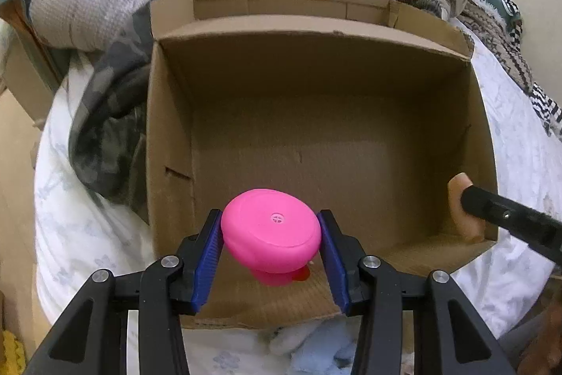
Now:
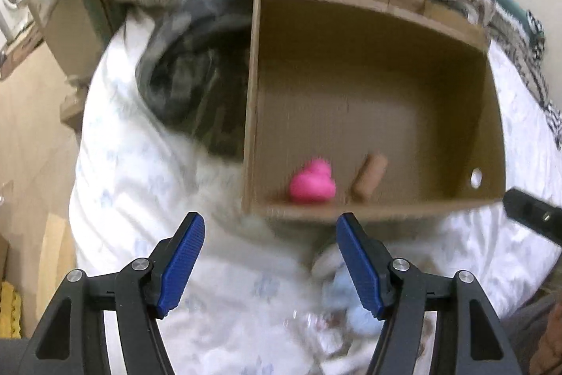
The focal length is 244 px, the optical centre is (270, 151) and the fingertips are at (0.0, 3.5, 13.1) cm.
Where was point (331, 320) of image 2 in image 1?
out of view
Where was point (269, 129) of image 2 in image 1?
[209, 195]
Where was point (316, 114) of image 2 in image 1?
[263, 169]
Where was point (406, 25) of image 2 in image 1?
[363, 43]
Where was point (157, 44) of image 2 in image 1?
[82, 106]
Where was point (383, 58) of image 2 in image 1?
[342, 84]
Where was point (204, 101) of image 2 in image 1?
[133, 171]
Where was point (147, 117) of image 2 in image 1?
[86, 190]
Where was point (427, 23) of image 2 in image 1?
[391, 36]
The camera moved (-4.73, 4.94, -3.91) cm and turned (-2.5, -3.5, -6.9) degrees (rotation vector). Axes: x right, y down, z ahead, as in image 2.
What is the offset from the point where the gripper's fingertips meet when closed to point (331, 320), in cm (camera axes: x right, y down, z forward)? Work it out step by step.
Match in image 1: out of view, so can't triangulate
Depth ≈ 18.7 cm
Right of the camera ≈ 5.9 cm
Down from the camera ≈ 16.2 cm
Offset = (right, down, depth) - fingertips = (5.9, 16.2, 18.7) - (0.0, 3.5, 13.1) = (5.9, 12.7, 5.6) cm
Between the fingers? no
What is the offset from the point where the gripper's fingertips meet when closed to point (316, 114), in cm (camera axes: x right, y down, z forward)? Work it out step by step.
Match in image 1: (263, 169)
Lens distortion: small
Without the rotation = (263, 169) rotated by (2.5, 3.5, 6.9) degrees = (276, 158)
Disparity in y = 158 - 114 = 44 px
Pixels from centre = 158 - 151 = 7 px
Depth = (focal length · move down - pixels from centre · move ahead) / disparity = (244 · 4.94 - 7 · (-3.91)) / 44 = (1205.36 - (-27.37)) / 44 = 1232.73 / 44 = 28.0 cm
Right of the camera ≈ 5.5 cm
Down from the camera ≈ -4.4 cm
Offset = (right, down, depth) - fingertips = (5.5, -4.4, 28.0) - (0.0, 3.5, 13.1) = (5.5, -7.9, 14.9) cm
Between the fingers? no
